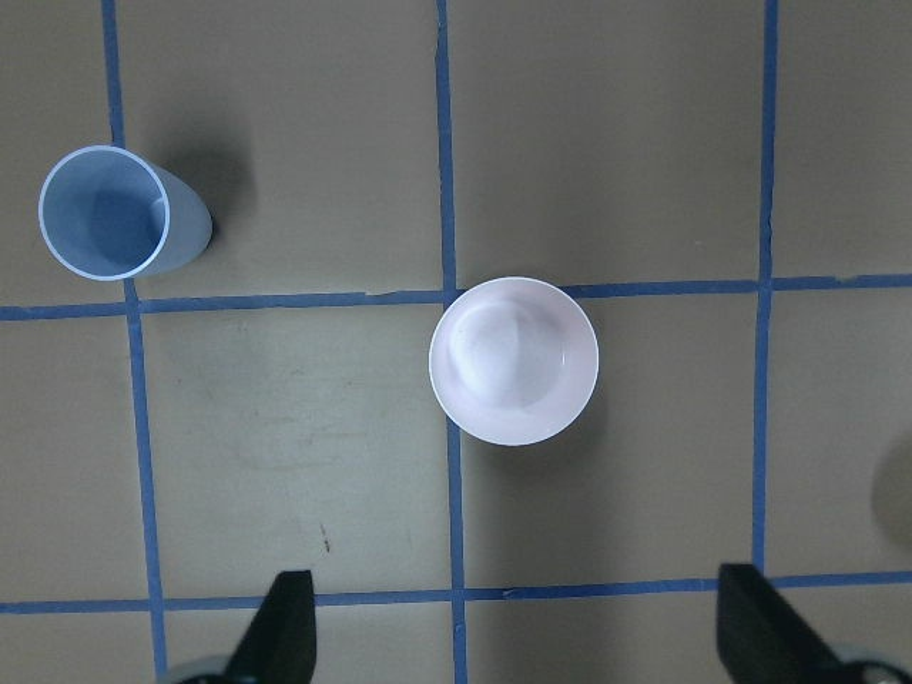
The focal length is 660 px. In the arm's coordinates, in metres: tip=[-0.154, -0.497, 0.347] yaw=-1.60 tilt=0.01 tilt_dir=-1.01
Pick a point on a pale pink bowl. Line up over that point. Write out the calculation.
Pale pink bowl: pixel (515, 359)
Where the gripper would land: (473, 373)
Error right in the image: about 0.032 m
Error up in the image: about 0.011 m
Image right, in the arm's axes = (cos(yaw), sin(yaw)) = (cos(-1.60), sin(-1.60)) = (-0.029, -1.000)
Image up, in the arm's axes = (-sin(yaw), cos(yaw)) = (1.000, -0.029)
Move = error right * image right + error up * image up = 0.032 * (-0.029, -1.000) + 0.011 * (1.000, -0.029) = (0.010, -0.032) m
Target = tip + move = (-0.154, -0.497) + (0.010, -0.032) = (-0.144, -0.529) m
Distance to move = sqrt(0.010^2 + (-0.032)^2) = 0.034 m
Already lined up (within 0.02 m)? 0.034 >= 0.02, so no
